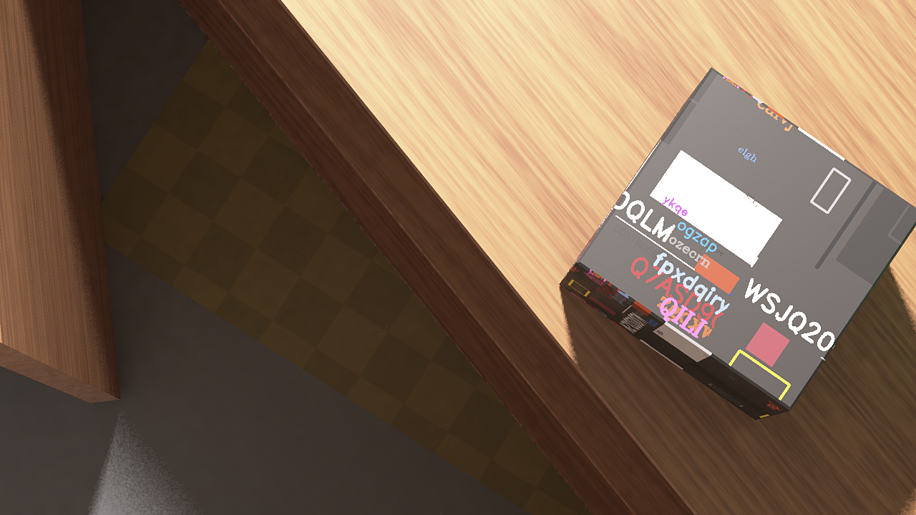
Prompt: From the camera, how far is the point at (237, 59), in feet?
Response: approx. 4.1 feet

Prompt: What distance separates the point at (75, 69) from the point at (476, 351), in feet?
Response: approx. 0.7 feet

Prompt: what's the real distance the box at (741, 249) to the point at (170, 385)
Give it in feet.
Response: approx. 1.7 feet

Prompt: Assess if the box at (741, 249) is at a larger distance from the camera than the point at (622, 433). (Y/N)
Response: N

